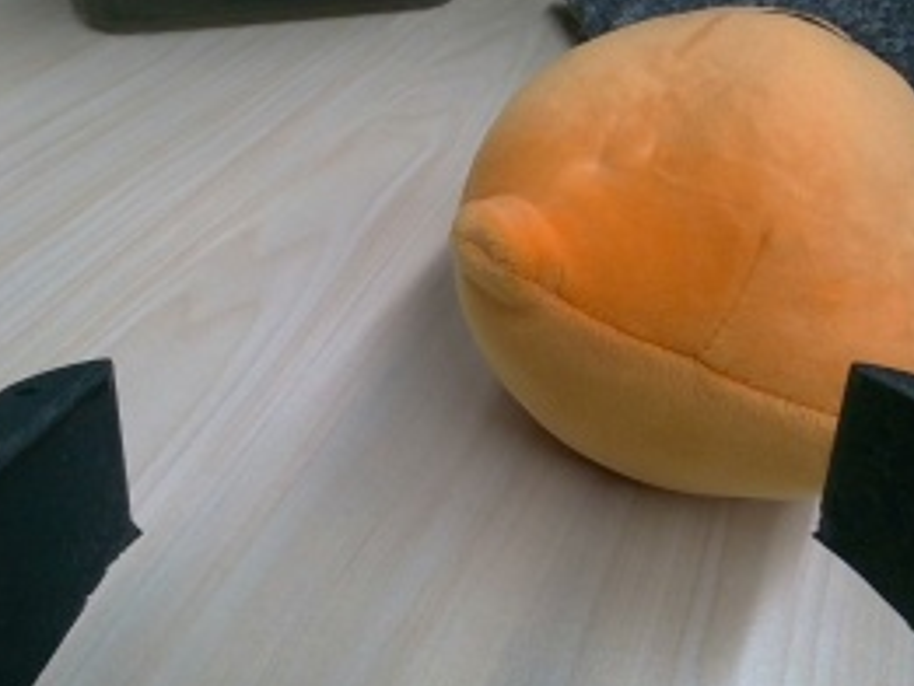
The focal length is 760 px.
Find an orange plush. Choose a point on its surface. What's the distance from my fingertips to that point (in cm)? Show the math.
Where the fingertips would meet: at (470, 390), depth ~ 11.4 cm
Orange plush: at (712, 229), depth ~ 14.7 cm
Forward = object depth - fingertip depth = 14.7 - 11.4 = 3.3 cm
Right of the fingertips ~ 5.0 cm
Down from the fingertips ~ -2.9 cm
Distance = sqrt(forward**2 + right**2 + down**2) = sqrt(3.3**2 + 5.0**2 + (-2.9)**2) = 6.7 cm
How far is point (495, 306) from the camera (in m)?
0.17
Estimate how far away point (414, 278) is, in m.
0.26
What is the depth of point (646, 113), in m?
0.16
